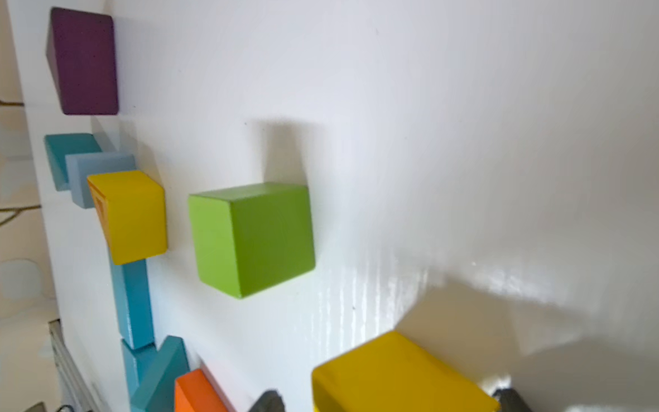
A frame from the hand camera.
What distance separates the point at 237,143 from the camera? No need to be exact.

About 16 centimetres.

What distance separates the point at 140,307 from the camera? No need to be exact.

About 28 centimetres.

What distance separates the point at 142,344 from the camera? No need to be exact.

About 29 centimetres.

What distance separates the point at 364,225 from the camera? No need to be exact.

About 11 centimetres.

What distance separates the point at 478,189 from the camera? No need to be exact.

About 9 centimetres.

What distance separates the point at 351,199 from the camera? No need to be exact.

About 12 centimetres.

